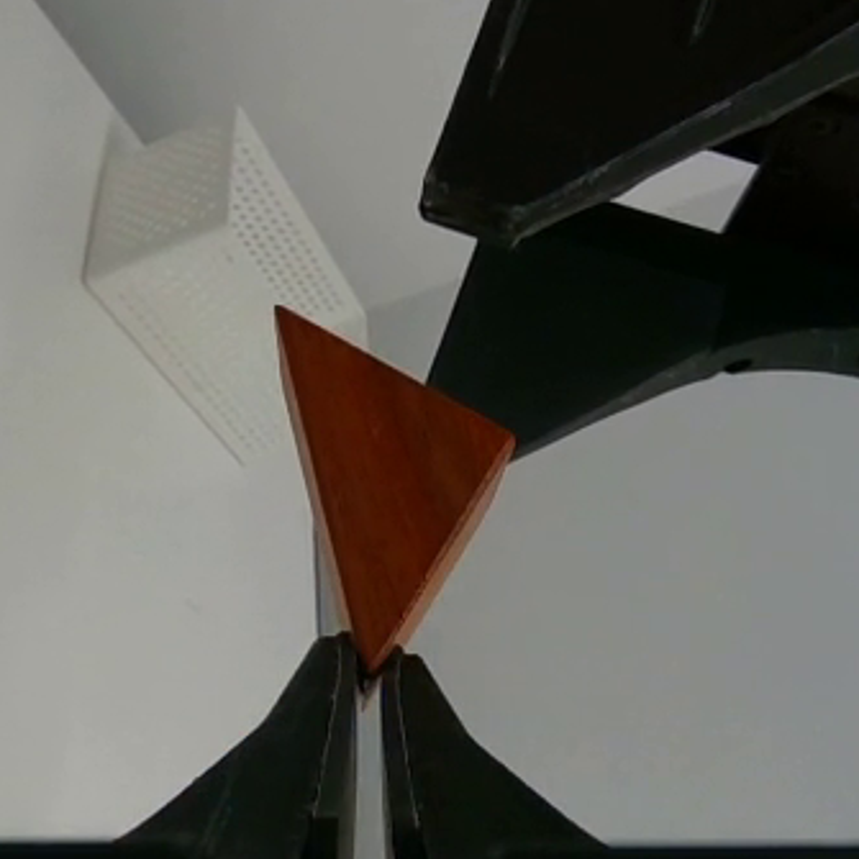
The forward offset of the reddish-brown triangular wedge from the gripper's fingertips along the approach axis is 2.3 cm.
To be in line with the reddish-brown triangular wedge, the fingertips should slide 0.6 cm right.
